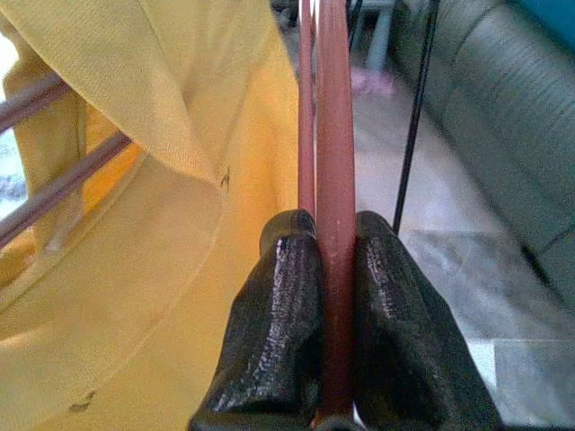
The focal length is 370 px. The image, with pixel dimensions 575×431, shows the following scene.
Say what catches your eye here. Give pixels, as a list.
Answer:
- hanger [334, 180]

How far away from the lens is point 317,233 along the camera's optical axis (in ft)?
0.260

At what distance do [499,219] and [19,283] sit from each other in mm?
1154

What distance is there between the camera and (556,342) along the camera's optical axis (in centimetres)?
85.6

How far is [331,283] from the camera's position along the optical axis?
2.88 inches

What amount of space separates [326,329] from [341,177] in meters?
0.034

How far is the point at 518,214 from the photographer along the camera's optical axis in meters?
0.934

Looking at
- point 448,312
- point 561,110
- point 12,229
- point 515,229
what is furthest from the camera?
point 515,229

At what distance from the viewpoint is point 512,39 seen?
0.889m

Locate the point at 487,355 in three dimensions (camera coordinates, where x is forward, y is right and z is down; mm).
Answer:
(828, 458, 328)

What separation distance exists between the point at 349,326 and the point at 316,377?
0.47 inches

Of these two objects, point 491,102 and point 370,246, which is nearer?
point 370,246

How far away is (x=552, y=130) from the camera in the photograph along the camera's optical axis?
0.782 metres

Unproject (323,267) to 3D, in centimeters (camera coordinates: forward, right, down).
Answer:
(7.4, 0.7, 1.1)

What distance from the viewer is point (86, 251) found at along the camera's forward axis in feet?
0.550

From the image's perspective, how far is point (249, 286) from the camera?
6.7 cm

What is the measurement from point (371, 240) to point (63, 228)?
146mm

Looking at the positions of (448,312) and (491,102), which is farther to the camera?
(491,102)
